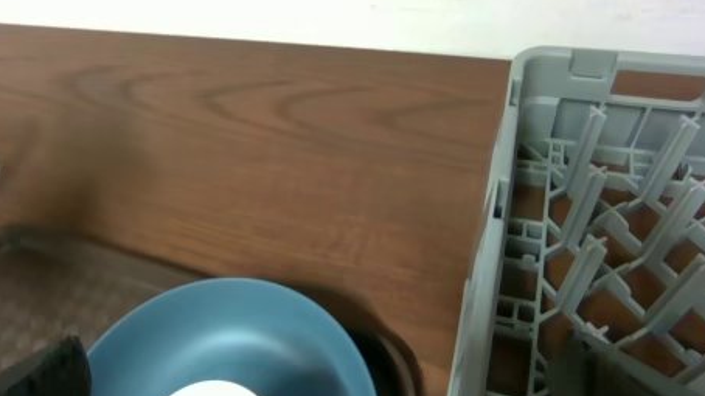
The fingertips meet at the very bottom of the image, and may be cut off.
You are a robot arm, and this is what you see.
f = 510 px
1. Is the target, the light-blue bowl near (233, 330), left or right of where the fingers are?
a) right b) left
b
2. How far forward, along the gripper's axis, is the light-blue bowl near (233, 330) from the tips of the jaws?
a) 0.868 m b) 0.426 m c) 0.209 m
c
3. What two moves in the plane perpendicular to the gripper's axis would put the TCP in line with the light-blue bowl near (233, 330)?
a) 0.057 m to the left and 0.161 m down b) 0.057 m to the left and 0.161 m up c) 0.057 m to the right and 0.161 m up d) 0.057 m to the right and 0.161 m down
a
